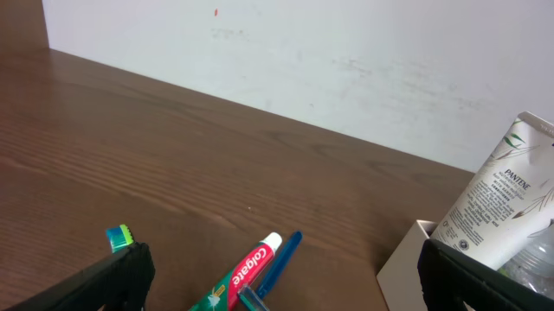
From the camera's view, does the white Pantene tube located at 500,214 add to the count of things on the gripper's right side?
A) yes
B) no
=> A)
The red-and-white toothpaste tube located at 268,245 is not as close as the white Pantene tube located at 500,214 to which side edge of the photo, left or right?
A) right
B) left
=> A)
